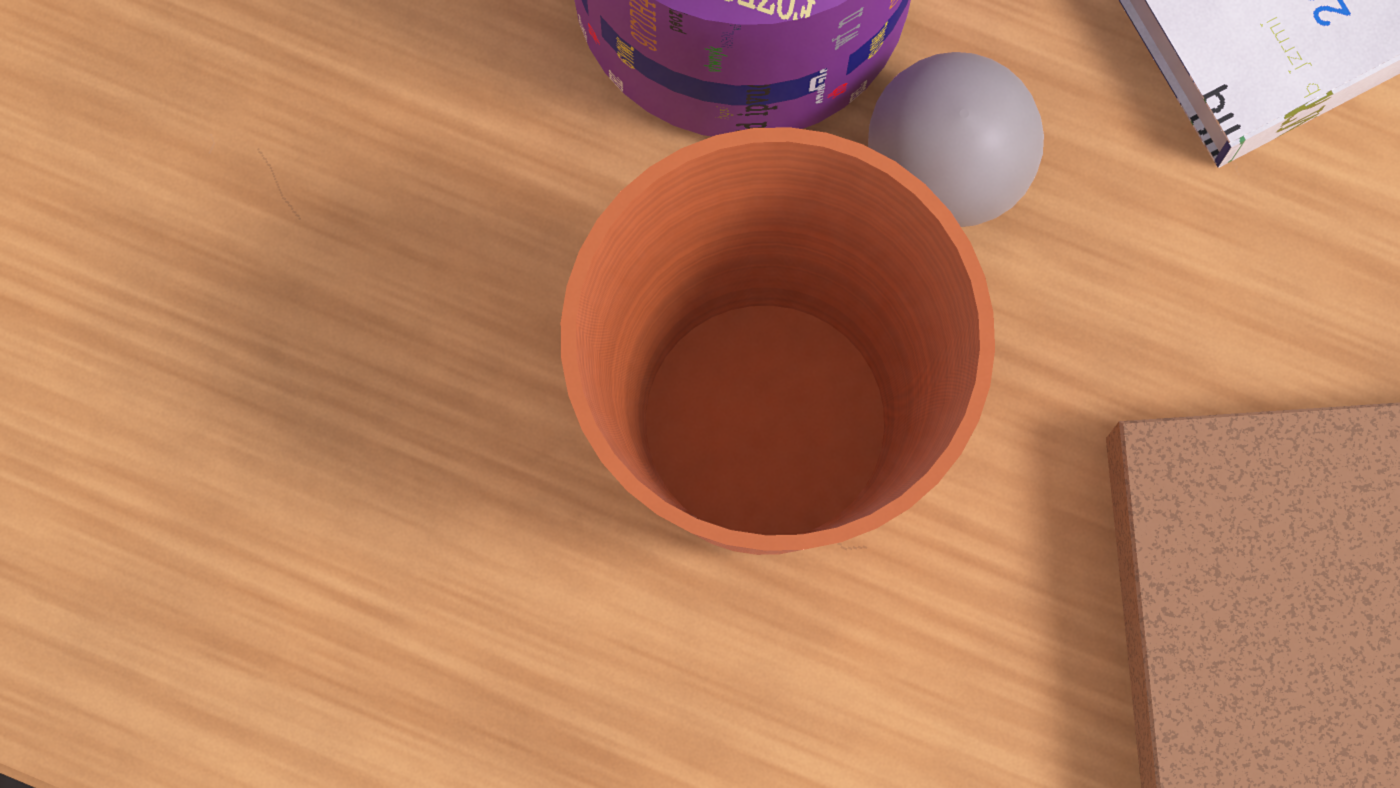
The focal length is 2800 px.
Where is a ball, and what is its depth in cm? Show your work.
Location: (961, 132)
Edges: (899, 74), (1029, 186)
Apparent span = √((1029 - 899)² + (186 - 74)²) = 172 px
True span ≈ 3.9 cm
Distance = focal length · true span / apparent span = 2800 · 3.9 / 172 = 63.5 cm
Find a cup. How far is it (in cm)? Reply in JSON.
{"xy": [777, 339], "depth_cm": 64.4}
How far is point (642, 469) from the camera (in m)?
0.60
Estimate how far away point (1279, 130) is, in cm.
65.2
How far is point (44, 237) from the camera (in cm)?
65.2
